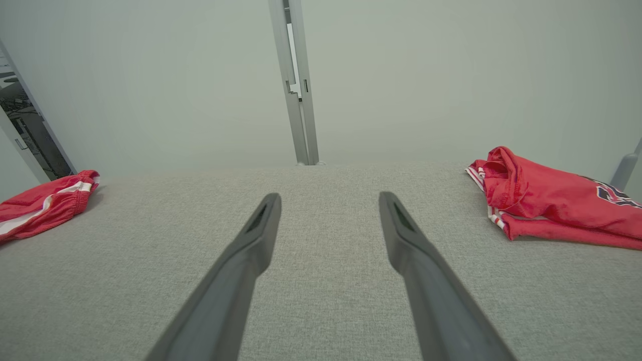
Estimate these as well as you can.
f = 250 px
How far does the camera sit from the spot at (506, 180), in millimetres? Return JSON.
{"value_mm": 320}
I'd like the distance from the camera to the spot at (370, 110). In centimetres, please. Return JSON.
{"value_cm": 72.4}
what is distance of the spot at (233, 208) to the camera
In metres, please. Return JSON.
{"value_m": 0.385}
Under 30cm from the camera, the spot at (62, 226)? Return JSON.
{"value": false}
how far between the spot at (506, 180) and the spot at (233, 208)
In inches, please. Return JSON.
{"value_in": 15.3}
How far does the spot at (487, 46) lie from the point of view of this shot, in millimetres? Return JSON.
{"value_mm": 607}
